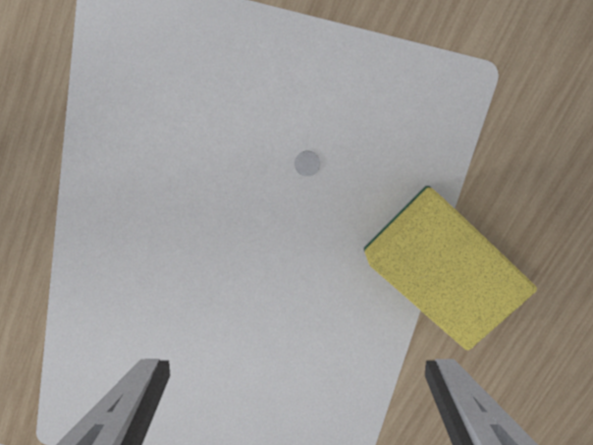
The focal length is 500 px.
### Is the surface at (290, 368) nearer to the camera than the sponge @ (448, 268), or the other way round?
The sponge @ (448, 268).

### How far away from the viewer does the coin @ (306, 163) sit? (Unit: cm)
Approx. 36 cm.

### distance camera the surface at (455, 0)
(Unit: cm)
Approx. 33 cm.

